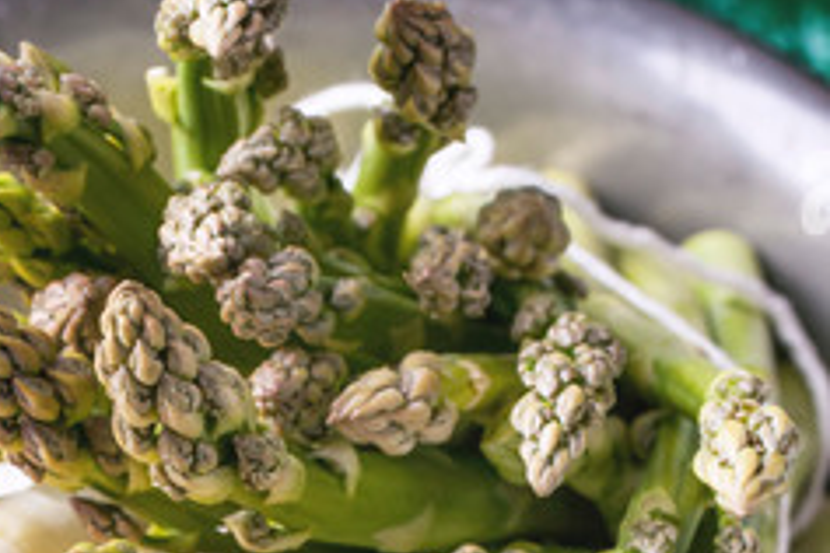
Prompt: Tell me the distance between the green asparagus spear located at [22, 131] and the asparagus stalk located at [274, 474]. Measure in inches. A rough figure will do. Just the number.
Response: 3

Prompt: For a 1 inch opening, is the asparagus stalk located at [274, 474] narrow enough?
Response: yes

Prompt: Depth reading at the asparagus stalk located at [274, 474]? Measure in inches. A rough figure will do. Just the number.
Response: 22

